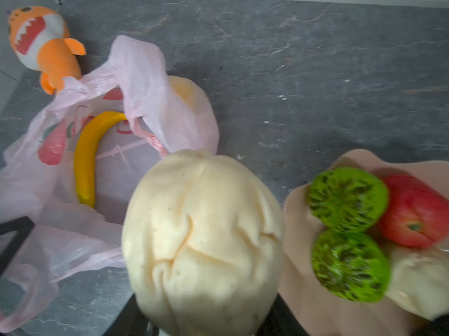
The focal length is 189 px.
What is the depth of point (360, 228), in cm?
19.2
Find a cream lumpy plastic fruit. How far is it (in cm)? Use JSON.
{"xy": [201, 233], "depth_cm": 6.3}
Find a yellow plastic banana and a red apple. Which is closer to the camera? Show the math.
Yellow plastic banana: at (84, 165), depth ≈ 35.6 cm
Red apple: at (417, 212), depth ≈ 18.8 cm
Depths: 18.8 < 35.6
Closer: red apple
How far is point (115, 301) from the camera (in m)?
0.30
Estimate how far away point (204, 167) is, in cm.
7.2
